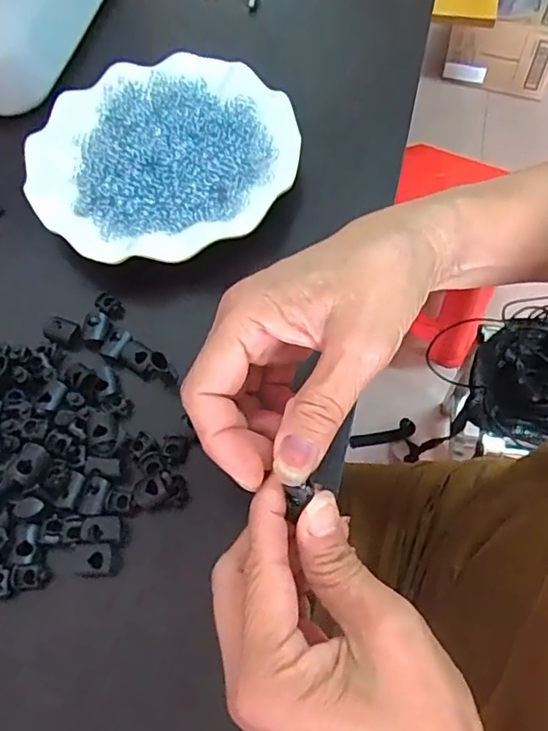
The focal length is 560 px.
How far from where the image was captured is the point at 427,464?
0.541 m

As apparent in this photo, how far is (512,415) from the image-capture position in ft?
2.418

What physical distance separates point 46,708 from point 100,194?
294 millimetres

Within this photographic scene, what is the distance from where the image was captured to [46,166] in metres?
0.376

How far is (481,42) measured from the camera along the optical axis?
127.9 cm

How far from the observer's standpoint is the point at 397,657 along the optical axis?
186 mm

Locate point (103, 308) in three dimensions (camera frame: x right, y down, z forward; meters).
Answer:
(-0.106, -0.035, 0.346)

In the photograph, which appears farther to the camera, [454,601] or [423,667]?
[454,601]

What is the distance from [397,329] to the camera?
21.7 cm

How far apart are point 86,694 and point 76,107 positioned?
37.6 cm

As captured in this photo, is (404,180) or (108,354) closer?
(108,354)

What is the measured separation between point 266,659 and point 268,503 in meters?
0.055

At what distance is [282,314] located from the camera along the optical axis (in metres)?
0.221

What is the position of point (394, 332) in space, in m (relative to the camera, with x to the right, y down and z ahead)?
(0.047, -0.013, 0.215)

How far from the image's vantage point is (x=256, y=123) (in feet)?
1.280

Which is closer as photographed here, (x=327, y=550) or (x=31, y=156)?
(x=327, y=550)

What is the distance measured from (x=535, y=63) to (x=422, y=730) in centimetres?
148.5

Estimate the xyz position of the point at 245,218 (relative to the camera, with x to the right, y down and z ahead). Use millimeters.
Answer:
(-18, -93, 355)

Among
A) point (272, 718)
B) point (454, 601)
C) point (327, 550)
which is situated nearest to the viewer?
point (272, 718)

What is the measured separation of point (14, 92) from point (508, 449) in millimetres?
665

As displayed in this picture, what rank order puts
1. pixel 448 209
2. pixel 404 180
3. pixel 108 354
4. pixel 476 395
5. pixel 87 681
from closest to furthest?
pixel 448 209 → pixel 87 681 → pixel 108 354 → pixel 476 395 → pixel 404 180

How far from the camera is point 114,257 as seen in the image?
0.343m

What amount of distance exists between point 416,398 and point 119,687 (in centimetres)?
97.7
